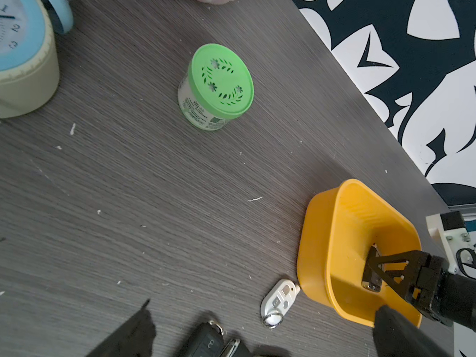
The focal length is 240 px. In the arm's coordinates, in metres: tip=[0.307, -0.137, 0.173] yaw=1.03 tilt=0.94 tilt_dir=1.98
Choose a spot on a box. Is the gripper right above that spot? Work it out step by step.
Box: pixel (317, 250)
Going straight down, the gripper lands at: (154, 285)
Gap right in the image ≈ 0.167 m
Gap up in the image ≈ 0.029 m
Image right, in the arm's axes = (cos(yaw), sin(yaw)) = (cos(1.03), sin(1.03)) = (0.515, 0.857)
Image up, in the arm's axes = (-sin(yaw), cos(yaw)) = (-0.857, 0.515)
Move = gap right * image right + gap up * image up = 0.167 * (0.515, 0.857) + 0.029 * (-0.857, 0.515) = (0.061, 0.158) m
Target = tip + move = (0.307, -0.137) + (0.061, 0.158) = (0.368, 0.021) m
Distance to move = sqrt(0.061^2 + 0.158^2) = 0.169 m
Lined up (within 0.02 m)? 0.169 >= 0.02, so no
